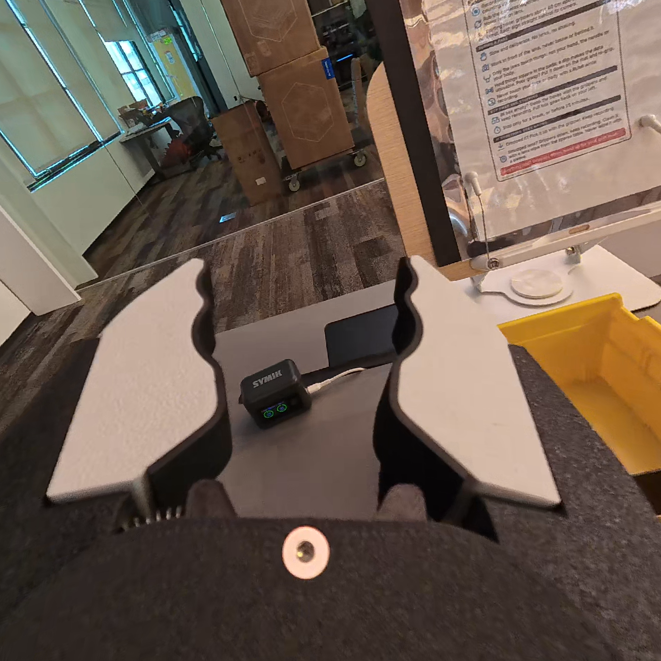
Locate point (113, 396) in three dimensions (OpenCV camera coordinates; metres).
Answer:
(-0.043, 0.012, 0.075)

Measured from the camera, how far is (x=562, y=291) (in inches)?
20.29

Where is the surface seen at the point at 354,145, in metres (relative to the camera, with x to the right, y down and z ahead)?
(0.191, -1.590, 3.037)

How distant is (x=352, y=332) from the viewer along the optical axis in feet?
1.927

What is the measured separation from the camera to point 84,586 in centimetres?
4.9

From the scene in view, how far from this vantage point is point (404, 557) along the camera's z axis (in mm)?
54

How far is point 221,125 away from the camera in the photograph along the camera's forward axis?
110.77 inches

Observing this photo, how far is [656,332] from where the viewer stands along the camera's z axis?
0.336 metres

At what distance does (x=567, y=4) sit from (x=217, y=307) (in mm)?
2063

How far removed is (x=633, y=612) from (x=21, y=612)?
0.074 meters

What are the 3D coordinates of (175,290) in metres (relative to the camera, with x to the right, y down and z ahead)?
(-0.044, -0.012, 0.103)

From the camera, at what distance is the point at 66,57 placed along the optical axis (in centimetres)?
419.0

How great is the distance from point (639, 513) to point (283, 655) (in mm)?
56

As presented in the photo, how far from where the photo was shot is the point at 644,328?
1.138 ft

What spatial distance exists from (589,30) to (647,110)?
0.094 metres

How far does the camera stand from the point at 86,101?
4.359 meters

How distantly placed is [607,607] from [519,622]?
0.048ft
